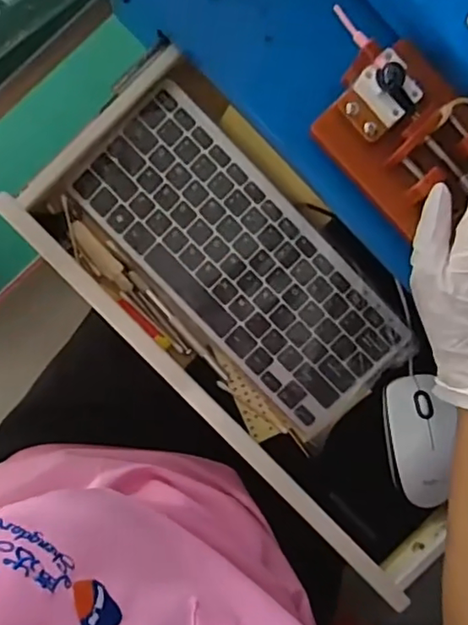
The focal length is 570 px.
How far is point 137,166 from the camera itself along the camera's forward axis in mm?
465

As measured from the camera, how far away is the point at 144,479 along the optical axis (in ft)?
1.42

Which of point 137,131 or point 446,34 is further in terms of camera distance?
point 137,131

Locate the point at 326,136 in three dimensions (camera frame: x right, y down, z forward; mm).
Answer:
(62, -117, 400)

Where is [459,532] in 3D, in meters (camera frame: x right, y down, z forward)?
(0.147, 0.143, 0.364)

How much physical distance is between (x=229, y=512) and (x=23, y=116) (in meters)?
0.63

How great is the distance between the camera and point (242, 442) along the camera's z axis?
1.419 ft

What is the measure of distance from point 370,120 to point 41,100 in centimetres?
55.7

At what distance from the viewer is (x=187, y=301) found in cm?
46.7

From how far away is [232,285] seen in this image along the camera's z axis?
46.3 cm

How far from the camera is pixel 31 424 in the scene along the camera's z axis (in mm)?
525

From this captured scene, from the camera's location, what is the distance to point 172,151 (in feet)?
1.52

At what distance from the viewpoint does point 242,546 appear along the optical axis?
42.1 centimetres

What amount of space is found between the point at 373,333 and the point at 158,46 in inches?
10.67

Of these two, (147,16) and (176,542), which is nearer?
(176,542)

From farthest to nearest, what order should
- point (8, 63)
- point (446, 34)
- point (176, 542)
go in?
point (8, 63) > point (446, 34) > point (176, 542)

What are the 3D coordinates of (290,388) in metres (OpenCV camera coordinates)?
(0.046, 0.063, 0.466)

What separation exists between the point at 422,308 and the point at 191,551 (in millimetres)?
203

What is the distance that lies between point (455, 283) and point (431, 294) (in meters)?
0.01

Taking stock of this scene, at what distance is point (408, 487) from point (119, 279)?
0.932 ft

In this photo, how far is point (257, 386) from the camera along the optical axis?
0.47 m

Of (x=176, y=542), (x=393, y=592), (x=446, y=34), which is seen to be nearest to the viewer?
(x=176, y=542)
